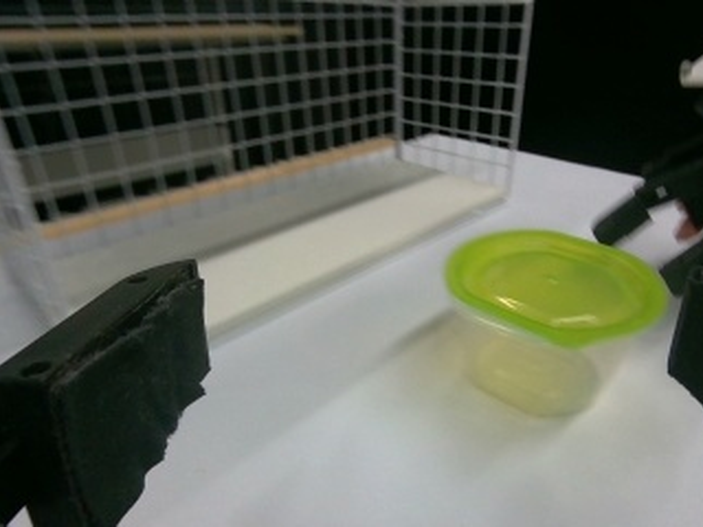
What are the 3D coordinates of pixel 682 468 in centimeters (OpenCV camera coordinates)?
(14.7, 9.2, 19.8)

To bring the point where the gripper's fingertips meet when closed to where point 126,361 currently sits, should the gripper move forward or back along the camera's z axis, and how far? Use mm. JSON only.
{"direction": "back", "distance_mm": 42}

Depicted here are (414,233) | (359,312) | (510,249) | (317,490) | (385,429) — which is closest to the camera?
(317,490)

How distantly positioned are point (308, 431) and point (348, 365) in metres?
0.050

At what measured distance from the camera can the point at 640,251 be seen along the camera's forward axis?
0.380 metres

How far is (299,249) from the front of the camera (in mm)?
369

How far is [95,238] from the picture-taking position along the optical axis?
426 millimetres

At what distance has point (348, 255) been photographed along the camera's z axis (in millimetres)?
358

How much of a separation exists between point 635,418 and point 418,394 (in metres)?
0.109

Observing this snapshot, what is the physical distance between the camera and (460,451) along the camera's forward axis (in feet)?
0.704

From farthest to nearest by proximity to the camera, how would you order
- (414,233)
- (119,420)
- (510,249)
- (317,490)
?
(414,233) → (510,249) → (317,490) → (119,420)

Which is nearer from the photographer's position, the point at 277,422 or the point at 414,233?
the point at 277,422

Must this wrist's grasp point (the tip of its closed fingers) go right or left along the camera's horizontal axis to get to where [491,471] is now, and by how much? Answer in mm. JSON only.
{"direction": "right", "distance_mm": 42}

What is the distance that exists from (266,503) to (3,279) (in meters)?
0.299

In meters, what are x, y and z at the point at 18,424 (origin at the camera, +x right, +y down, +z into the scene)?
(-0.039, 0.019, 0.060)

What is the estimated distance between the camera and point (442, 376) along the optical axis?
0.849ft

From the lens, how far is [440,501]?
0.193m

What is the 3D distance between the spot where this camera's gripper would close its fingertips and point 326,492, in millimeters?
129

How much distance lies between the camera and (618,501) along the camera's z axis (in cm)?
18.7

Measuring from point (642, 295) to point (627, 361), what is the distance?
0.068 metres

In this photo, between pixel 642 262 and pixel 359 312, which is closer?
pixel 642 262

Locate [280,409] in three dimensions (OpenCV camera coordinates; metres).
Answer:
(-0.035, 0.074, 0.244)

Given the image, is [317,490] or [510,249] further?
[510,249]

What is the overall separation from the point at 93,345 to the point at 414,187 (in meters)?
0.437

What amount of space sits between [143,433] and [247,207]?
0.385 meters

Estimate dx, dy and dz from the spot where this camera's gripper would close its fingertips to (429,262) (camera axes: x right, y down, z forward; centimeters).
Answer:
(4.3, -0.8, 26.2)

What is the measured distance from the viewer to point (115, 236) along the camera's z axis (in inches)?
16.81
